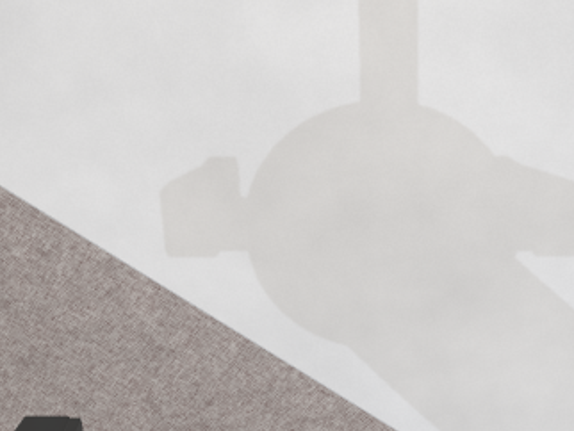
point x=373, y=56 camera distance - 7.7 inches
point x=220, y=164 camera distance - 8.5 inches
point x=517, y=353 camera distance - 9.5 inches
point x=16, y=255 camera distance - 48.1 inches
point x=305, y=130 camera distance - 8.2 inches
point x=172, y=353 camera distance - 51.1 inches
